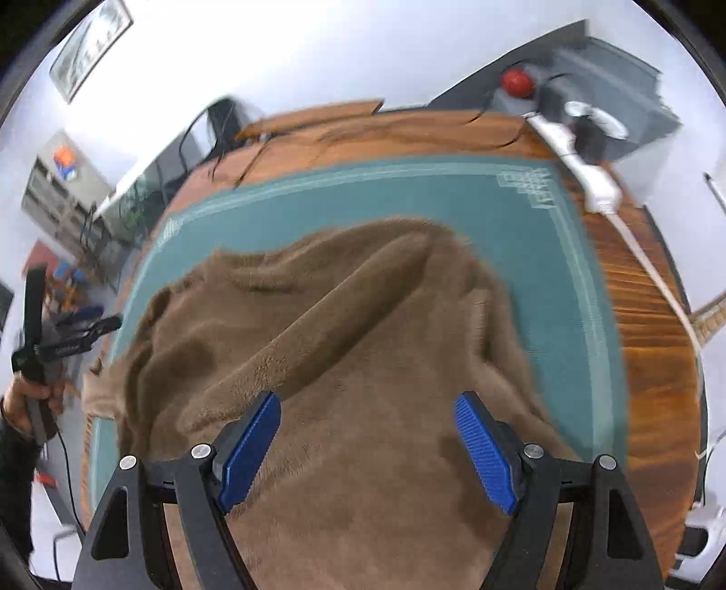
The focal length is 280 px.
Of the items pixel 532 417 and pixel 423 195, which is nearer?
pixel 532 417

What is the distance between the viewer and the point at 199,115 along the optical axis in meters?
1.36

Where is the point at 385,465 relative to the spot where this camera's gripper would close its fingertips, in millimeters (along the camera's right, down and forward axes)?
(13, 73, 59)

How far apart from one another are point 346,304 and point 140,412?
0.32m

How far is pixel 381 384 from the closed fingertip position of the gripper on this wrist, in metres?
0.09

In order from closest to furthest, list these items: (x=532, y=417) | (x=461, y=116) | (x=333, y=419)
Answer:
(x=532, y=417)
(x=333, y=419)
(x=461, y=116)

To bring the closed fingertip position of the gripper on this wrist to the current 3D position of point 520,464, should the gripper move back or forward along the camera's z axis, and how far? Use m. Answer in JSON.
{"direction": "back", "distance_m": 0.062}

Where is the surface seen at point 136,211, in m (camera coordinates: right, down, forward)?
(-2.282, -1.080, 1.921)

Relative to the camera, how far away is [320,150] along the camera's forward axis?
437 mm

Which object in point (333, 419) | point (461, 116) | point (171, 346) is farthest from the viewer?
point (461, 116)

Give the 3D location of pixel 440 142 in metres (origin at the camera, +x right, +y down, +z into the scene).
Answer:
(0.119, -0.281, 0.368)

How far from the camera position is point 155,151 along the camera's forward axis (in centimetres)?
142.0

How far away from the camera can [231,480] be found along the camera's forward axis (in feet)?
0.21

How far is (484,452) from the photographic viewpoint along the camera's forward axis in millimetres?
83

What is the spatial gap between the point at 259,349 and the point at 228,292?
0.10 metres

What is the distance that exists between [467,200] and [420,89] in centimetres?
159.9

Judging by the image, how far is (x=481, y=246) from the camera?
0.881 feet

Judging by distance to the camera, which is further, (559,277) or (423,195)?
(423,195)

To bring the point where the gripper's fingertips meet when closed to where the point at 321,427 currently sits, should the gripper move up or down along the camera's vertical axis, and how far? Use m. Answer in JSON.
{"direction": "down", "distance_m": 0.050}

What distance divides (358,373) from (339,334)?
0.04 metres

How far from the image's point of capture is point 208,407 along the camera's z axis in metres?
0.24

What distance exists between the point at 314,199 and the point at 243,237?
0.12 m

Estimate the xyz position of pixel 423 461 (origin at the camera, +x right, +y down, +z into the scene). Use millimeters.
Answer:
(42, 104, 182)

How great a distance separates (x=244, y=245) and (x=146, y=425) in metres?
0.28

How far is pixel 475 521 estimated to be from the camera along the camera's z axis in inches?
5.92

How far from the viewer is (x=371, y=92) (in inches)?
51.40

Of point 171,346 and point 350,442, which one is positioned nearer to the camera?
point 350,442
